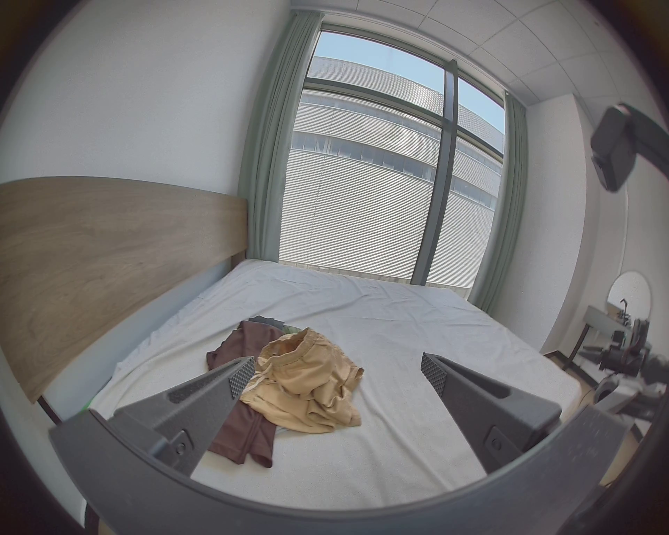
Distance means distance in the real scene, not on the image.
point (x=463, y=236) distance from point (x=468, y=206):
0.3 m
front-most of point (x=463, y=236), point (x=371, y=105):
point (x=371, y=105)
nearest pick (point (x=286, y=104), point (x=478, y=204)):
point (x=286, y=104)
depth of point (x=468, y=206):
1.5 m
